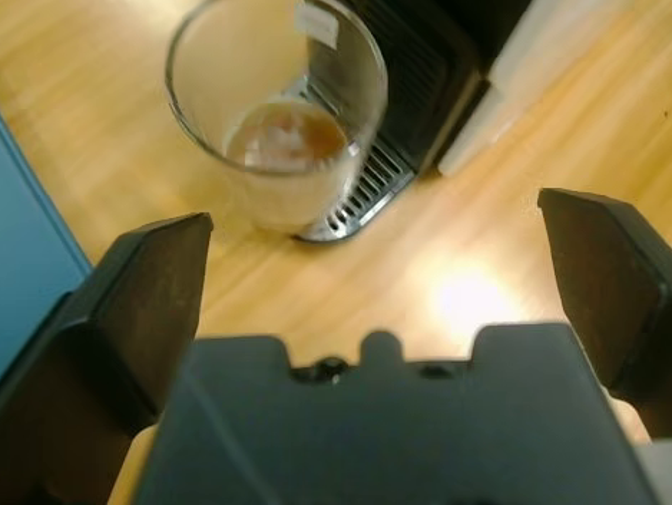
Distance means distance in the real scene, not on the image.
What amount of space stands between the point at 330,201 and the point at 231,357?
0.436 ft

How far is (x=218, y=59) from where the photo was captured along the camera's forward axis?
0.571ft

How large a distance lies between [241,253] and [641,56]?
316 mm

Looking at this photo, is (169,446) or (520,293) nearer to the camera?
(169,446)

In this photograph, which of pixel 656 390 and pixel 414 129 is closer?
pixel 656 390

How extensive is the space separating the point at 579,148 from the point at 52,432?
30.3 centimetres

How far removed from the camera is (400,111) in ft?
0.642

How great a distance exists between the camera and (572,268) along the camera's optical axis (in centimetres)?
10.0

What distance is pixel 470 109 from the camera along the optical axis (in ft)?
0.580

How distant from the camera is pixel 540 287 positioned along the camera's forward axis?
0.245 meters

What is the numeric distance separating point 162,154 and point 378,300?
5.72 inches

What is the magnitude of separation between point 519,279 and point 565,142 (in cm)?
10.1

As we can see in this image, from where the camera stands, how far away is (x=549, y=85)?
0.911 feet

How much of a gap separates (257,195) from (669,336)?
13.0 cm

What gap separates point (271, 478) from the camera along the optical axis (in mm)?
44

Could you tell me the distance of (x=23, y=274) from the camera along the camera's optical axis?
0.221 meters

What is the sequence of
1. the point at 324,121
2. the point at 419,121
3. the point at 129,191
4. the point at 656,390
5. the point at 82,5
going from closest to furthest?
the point at 656,390, the point at 419,121, the point at 324,121, the point at 129,191, the point at 82,5

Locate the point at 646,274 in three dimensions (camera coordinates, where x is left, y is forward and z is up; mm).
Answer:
(-56, 72, -4)

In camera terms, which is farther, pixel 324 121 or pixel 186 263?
pixel 324 121

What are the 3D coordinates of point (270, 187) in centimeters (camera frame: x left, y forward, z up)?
(2.2, 14.5, 2.2)

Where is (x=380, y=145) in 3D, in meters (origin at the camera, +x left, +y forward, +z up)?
(-0.024, 0.228, 0.058)

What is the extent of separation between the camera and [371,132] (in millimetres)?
148

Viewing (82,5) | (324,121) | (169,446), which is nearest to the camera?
(169,446)
